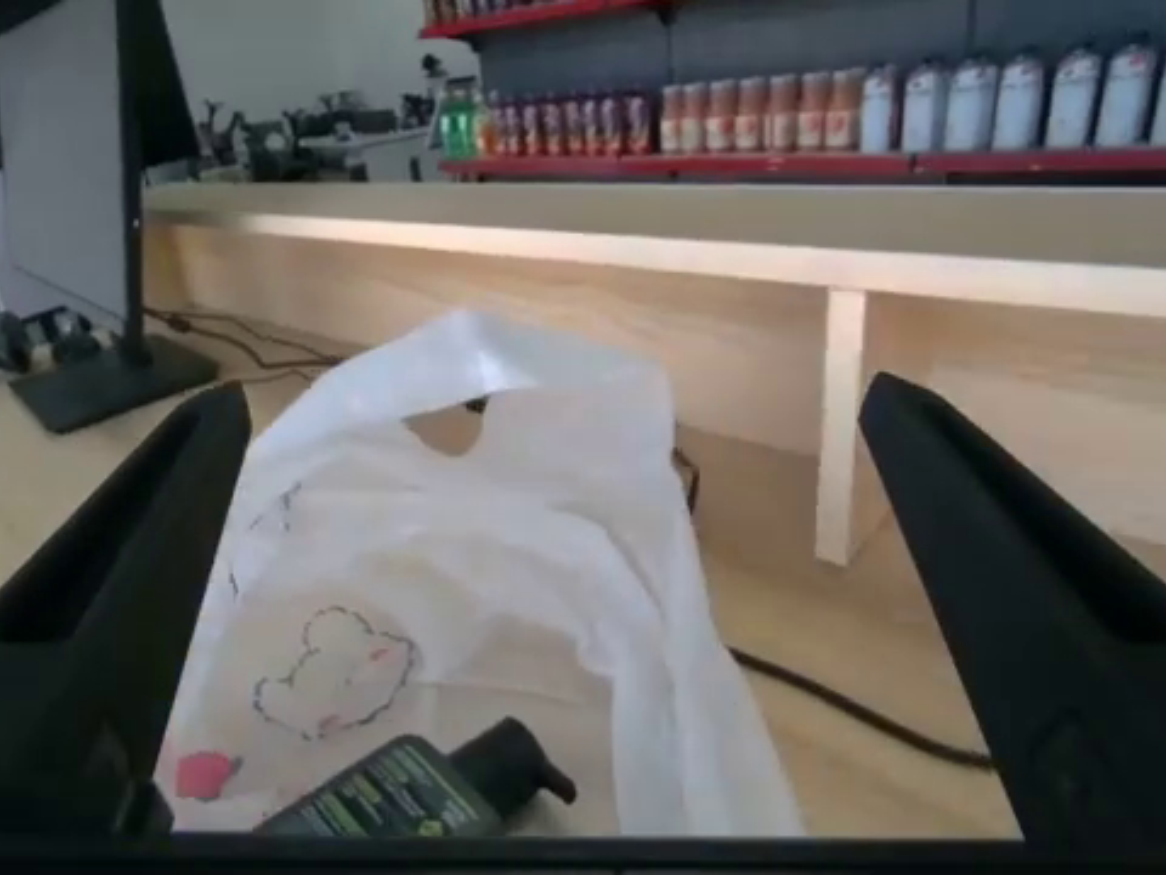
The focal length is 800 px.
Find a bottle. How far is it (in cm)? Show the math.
Location: (411, 793)
Endpoints: (275, 814), (558, 768)
Span in the image = sqrt((558 - 275)^2 + (814 - 768)^2) = 287 px
Real span ≈ 10.9 cm
Distance from the camera = focal length * real span / span in the image = 800 * 10.9 / 287 = 30.4 cm
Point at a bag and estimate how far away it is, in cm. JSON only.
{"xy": [448, 594], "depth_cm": 39.9}
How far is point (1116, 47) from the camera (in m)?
1.54
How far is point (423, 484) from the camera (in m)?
0.36
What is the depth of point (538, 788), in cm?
31.5
